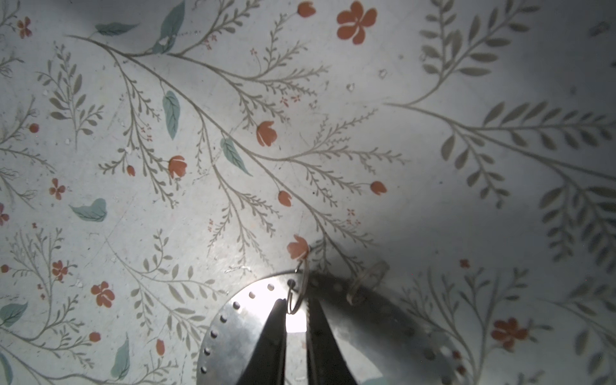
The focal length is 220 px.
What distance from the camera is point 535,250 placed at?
0.291 ft

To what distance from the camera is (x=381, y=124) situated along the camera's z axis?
9.6 centimetres

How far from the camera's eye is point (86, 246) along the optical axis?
5.31 inches

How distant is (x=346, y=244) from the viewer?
0.339ft

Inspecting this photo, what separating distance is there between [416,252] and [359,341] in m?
0.05

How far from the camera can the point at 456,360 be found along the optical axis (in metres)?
0.10

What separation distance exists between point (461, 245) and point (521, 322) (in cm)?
3.8

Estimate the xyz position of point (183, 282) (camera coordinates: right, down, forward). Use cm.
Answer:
(-6.4, 5.1, 12.3)

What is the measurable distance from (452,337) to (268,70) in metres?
0.14

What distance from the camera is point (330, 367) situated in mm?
60

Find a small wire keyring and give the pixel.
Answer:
(297, 291)

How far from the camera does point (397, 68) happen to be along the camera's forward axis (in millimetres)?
93

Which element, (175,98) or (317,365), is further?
(175,98)

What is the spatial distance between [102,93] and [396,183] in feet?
0.54

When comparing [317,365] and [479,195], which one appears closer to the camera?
[317,365]

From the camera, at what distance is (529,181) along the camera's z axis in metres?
0.09

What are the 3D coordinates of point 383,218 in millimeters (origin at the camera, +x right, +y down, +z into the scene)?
(40, 13, 99)

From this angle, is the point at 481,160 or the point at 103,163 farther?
the point at 103,163
